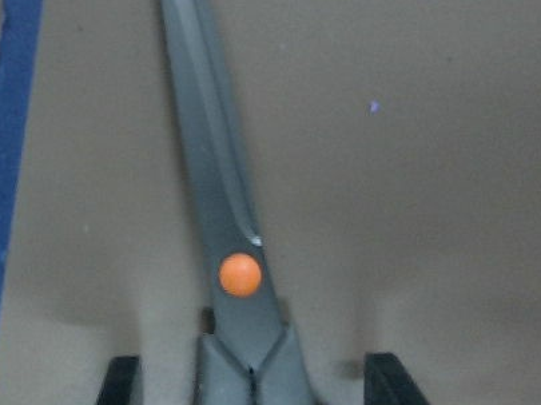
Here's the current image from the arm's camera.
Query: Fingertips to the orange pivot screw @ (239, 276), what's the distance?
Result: Estimated at 35 millimetres.
